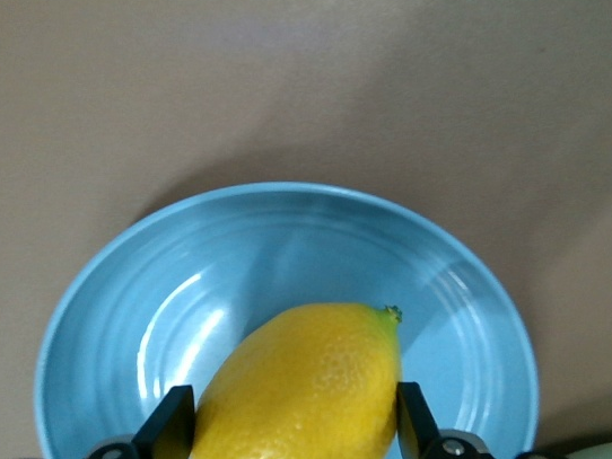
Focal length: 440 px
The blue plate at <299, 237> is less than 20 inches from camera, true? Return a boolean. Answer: true
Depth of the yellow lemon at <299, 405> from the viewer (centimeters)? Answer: Roughly 13.6 centimeters from the viewpoint.
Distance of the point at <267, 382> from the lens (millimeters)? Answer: 143 millimeters from the camera.
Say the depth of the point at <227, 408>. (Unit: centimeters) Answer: 14.4 centimeters from the camera.
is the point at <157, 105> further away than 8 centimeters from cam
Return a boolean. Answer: true
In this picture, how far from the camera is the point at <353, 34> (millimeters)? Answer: I'd estimate 156 millimeters.
